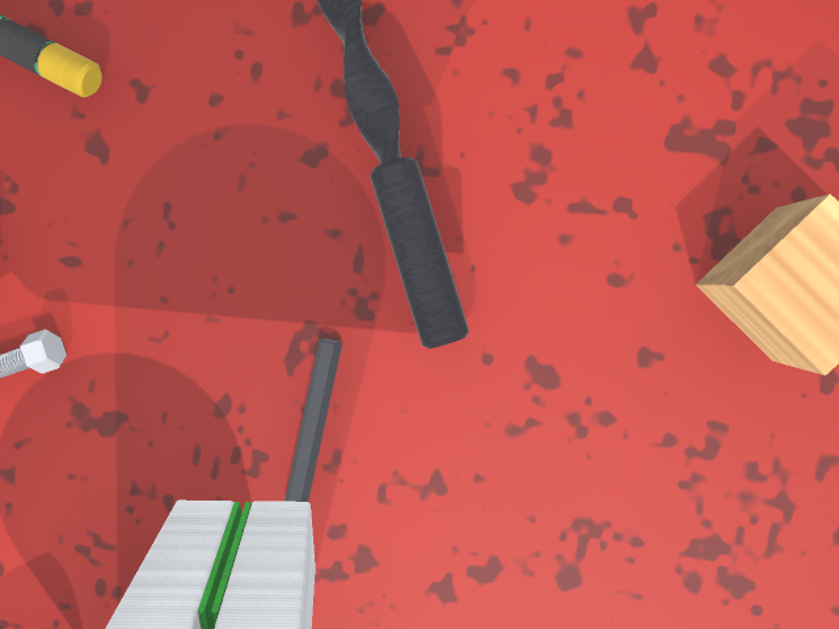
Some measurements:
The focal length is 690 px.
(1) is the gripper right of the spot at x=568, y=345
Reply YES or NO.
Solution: NO.
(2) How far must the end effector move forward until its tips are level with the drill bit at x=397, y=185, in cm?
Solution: About 7.5 cm along the axis.
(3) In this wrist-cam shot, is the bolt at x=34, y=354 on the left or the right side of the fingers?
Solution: That's left.
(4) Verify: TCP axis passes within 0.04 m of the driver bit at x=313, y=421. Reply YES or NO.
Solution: YES.
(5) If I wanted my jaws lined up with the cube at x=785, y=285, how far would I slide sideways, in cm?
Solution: 10.4 cm to the right to line up with the cube at x=785, y=285.
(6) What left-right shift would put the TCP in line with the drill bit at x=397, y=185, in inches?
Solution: About 0.9 in to the right.
